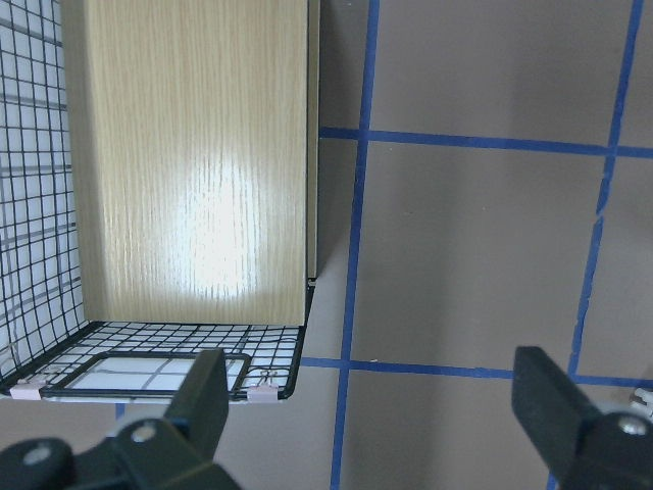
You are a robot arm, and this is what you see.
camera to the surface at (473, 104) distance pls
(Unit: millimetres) 458mm
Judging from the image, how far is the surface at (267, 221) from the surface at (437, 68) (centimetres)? 22.1cm
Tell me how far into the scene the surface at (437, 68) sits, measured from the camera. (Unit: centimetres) 45.5cm
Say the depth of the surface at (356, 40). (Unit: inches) 17.7in
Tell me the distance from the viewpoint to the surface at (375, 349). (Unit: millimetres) 489mm
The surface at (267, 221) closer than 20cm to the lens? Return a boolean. false
